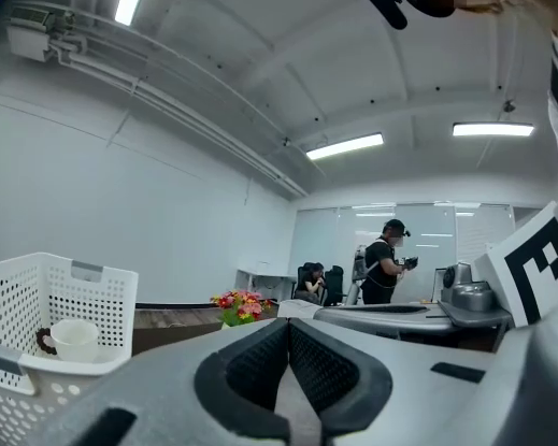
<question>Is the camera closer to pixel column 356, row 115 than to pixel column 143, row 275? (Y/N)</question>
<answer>N.</answer>
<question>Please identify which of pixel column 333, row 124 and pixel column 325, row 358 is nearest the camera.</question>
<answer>Pixel column 325, row 358.</answer>
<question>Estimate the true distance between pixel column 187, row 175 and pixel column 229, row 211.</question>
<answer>96 centimetres.</answer>
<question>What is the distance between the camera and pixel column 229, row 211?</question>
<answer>298 centimetres.</answer>
